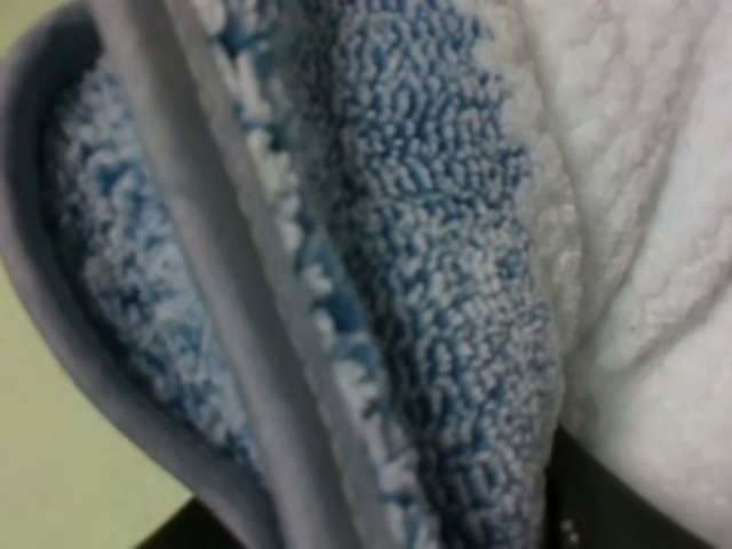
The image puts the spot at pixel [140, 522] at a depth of 20 centimetres.
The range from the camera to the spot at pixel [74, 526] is 21 centimetres.
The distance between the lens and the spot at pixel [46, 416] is 22 centimetres.
